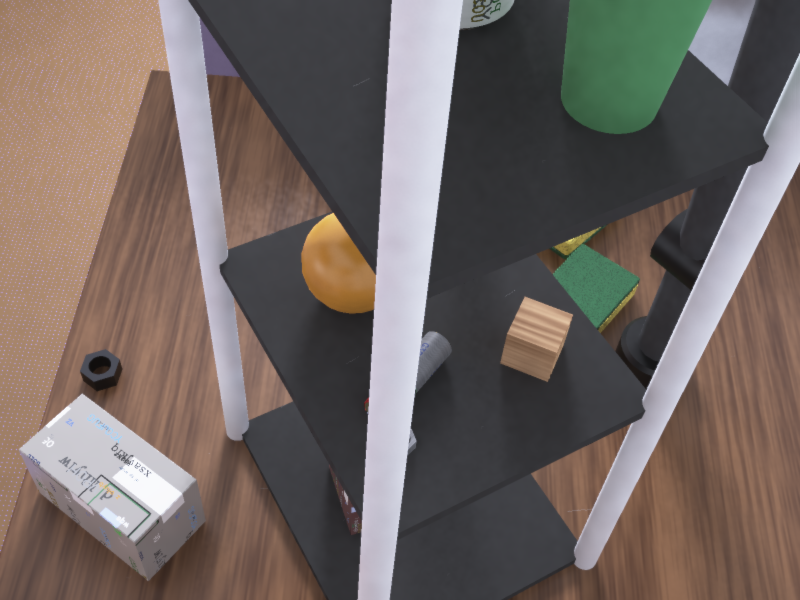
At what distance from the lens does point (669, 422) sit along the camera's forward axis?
0.96 meters

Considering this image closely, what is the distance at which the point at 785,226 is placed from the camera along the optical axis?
3.688 feet

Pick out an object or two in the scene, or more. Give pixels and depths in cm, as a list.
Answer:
- box (115, 485): 80.6 cm

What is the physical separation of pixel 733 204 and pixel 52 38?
7.382 feet

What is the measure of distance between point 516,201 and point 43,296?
66.81 inches

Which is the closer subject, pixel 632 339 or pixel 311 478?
pixel 311 478

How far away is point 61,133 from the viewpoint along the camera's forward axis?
2252 millimetres

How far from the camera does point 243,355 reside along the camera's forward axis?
980mm

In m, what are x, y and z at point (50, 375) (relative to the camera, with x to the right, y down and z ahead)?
(-0.642, 0.139, 1.866)

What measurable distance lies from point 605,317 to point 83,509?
0.52 m

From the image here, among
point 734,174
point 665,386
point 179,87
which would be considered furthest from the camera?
point 734,174

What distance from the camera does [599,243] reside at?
1094mm

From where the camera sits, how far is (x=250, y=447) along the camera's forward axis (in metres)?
0.91

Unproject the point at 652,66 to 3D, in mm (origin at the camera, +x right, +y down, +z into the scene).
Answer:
(111, -102, 445)

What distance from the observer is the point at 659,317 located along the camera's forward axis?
0.92 m

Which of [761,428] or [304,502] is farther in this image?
[761,428]

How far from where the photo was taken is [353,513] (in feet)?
2.72

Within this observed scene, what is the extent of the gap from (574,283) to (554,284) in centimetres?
29.8
